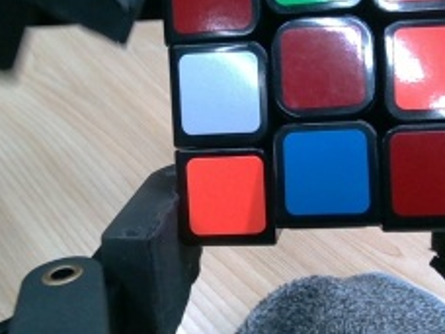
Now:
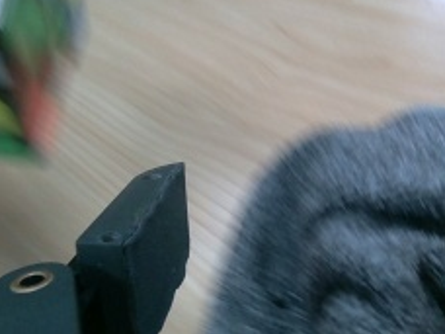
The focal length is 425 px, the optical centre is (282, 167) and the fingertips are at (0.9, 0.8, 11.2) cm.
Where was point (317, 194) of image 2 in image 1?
[317, 331]
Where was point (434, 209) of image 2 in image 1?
out of view
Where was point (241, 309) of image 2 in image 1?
out of view
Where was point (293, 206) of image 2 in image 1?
[286, 332]
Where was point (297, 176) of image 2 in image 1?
[294, 306]
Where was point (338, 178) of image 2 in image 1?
[340, 324]
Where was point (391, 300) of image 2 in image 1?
out of view
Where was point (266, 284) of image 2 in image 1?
out of view
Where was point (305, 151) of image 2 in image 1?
[304, 287]
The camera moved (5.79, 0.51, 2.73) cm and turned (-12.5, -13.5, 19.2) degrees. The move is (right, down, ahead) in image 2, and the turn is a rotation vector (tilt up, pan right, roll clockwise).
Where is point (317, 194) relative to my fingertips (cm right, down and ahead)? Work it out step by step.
Same point in image 1: (317, 331)
Lens distortion: small
Corrected for the turn = (317, 331) rotated by (12.5, 13.5, -19.2) degrees = (454, 202)
Shift in x = 454 - 317 = 137 px
Pixels from centre = 454 - 282 = 172 px
Depth = (focal length * move right - pixels from centre * move ahead) / shift = (425 * 5.79 - 172 * 2.73) / 137 = (2460.75 - 469.56) / 137 = 1991.19 / 137 = 14.5 cm
Right of the camera = (x - centre x) * depth / focal length = (317 - 282) * 14.5 / 425 = 1.2 cm
Down from the camera = (y - centre y) * depth / focal length = (194 - 167) * 14.5 / 425 = 0.9 cm
From the fingertips = (right, down, depth) - fingertips = (1.2, 0.9, 14.5) - (0.9, 0.8, 11.2) = (0.3, 0.1, 3.3) cm
If I closed now, would that point be between the fingertips? no
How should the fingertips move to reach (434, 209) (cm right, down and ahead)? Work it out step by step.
Same point in image 1: out of view, so can't triangulate
Estimated depth ~ 12.1 cm
Right of the camera = (x - centre x) * depth / focal length = (434 - 282) * 12.1 / 425 = 4.3 cm
Down from the camera = (y - centre y) * depth / focal length = (209 - 167) * 12.1 / 425 = 1.2 cm
From the fingertips = (right, down, depth) - fingertips = (4.3, 1.2, 12.1) - (0.9, 0.8, 11.2) = (3.4, 0.4, 0.9) cm
If I closed now, would that point be between the fingertips? maybe
